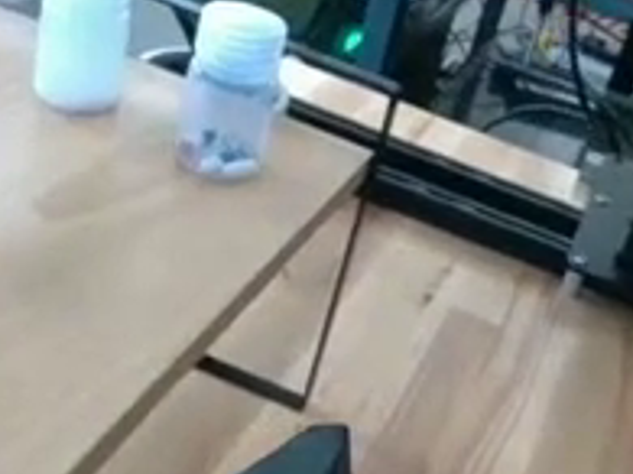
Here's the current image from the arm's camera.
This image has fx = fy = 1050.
The surface at (111, 439) and the surface at (108, 378) sit about 2cm from each other.
The surface at (124, 147) and the surface at (251, 332) sit about 19cm from each other.
The surface at (488, 371) and the surface at (326, 384) sit about 10cm from each other.
Comparing how far the surface at (111, 439) and the surface at (488, 371) are from the camera, the nearer is the surface at (111, 439).
